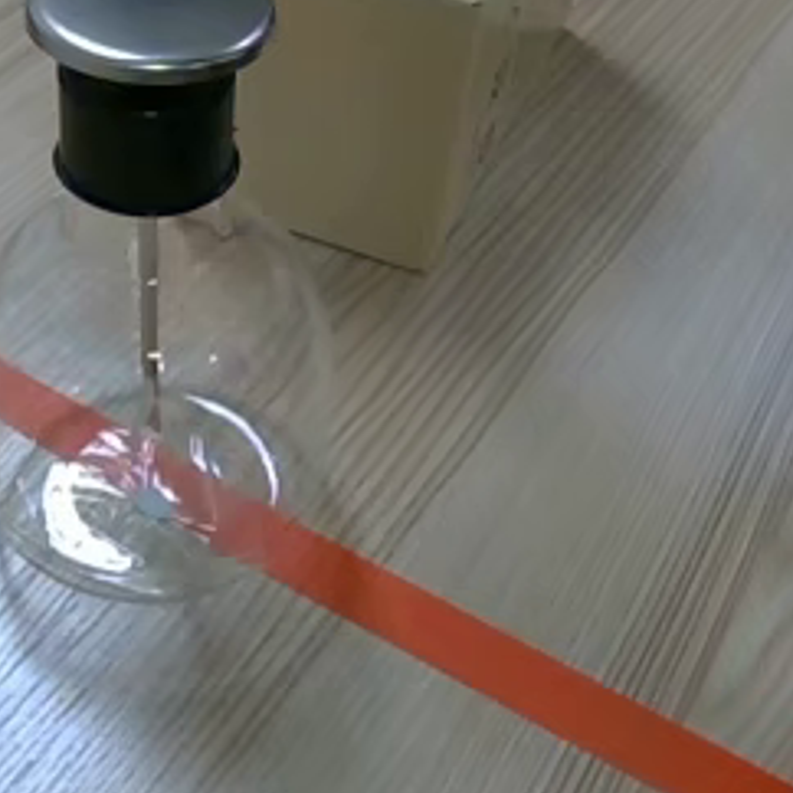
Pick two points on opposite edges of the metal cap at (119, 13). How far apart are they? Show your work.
Actual span ~ 4.7 cm
Edges: (27, 13), (273, 13)
Apparent span = 273 - 27 = 246 px
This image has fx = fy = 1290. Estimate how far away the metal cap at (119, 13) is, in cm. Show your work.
Depth = focal length * actual span / apparent span = 1290 * 4.7 / 246 = 24.6 cm
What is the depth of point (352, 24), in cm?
37.8
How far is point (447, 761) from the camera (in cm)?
32.0
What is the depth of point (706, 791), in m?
0.318
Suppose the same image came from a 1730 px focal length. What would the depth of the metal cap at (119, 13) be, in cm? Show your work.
Depth = focal length * actual span / apparent span = 1730 * 4.7 / 246 = 33.1 cm
